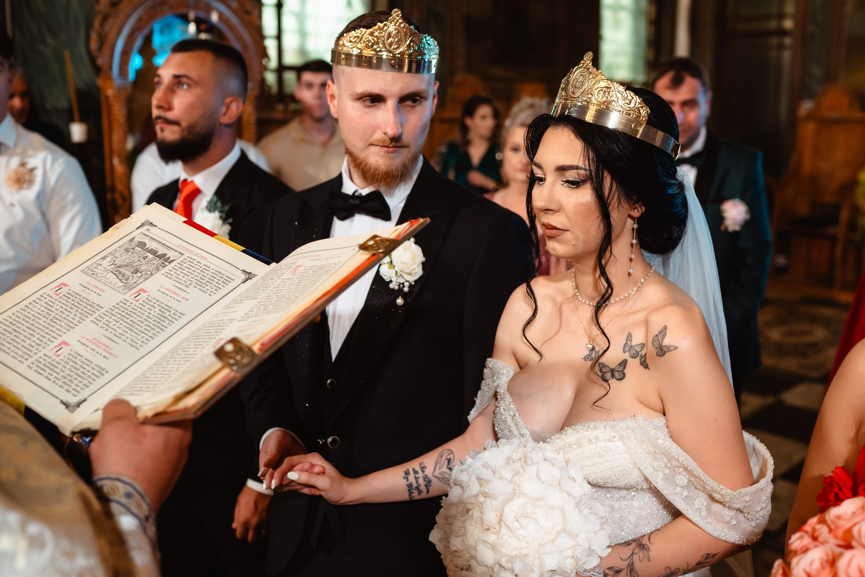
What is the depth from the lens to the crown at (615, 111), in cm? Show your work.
Edge pixels: (554, 100), (679, 144)
True size across the line of sight ≈ 18.8 cm
Apparent size = √((679 − 554)² + (144 − 100)²) = 133 px
Focal length ≈ 840 px
Depth = focal length × true size / apparent size = 840 × 18.8 / 133 = 118.7 cm
